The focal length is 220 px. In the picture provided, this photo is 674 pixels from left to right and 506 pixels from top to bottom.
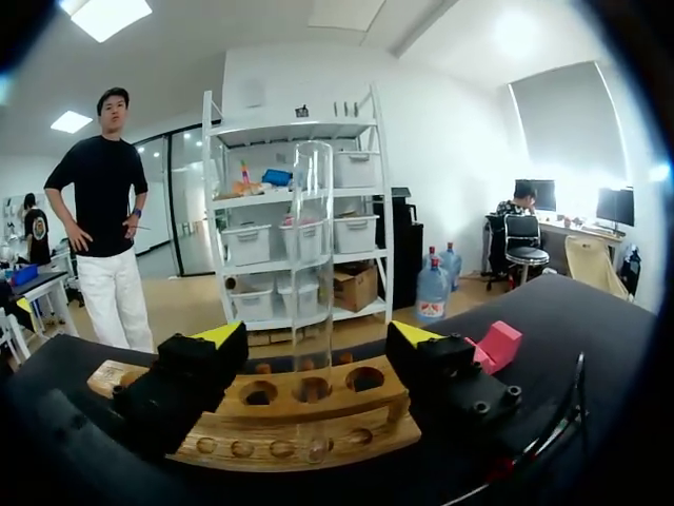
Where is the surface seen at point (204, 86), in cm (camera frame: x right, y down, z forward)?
(-156.3, -209.0, 206.2)

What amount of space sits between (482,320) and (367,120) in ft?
4.48

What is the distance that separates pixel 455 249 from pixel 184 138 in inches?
155.41

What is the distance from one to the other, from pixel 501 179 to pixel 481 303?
61.69 inches

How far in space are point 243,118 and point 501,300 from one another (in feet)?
6.49

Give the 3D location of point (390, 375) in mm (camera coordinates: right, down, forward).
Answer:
(37, 72, 105)

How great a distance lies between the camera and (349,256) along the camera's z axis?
1392 mm

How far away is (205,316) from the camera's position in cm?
184.4

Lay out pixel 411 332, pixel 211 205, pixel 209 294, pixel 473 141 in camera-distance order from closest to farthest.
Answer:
pixel 411 332
pixel 211 205
pixel 473 141
pixel 209 294

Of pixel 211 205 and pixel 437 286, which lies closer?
pixel 211 205

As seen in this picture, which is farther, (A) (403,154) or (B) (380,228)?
(A) (403,154)

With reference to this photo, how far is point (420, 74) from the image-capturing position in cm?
165.0

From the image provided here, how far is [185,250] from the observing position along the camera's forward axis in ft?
9.80

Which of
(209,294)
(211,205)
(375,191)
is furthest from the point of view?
(209,294)

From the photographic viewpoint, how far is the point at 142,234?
3042 mm

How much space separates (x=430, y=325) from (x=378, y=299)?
1.44m

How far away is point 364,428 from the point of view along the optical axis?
126 millimetres

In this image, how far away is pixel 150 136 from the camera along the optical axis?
2.45 meters

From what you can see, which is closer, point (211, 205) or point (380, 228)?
point (211, 205)

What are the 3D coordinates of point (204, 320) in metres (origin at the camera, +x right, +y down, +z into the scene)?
(-1.095, 0.697, 1.765)

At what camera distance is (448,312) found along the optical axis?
1.56 metres

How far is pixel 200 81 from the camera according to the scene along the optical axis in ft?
6.34

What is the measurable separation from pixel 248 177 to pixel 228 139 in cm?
33.5
